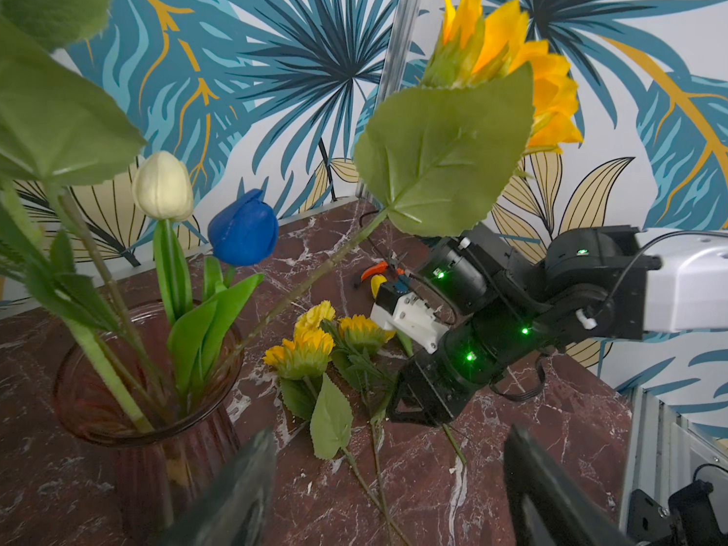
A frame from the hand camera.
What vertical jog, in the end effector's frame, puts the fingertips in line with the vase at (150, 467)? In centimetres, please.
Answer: 14.6 cm down.
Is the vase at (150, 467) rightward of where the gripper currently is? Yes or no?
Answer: No.
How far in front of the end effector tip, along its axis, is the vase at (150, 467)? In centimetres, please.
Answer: Roughly 8.1 cm.
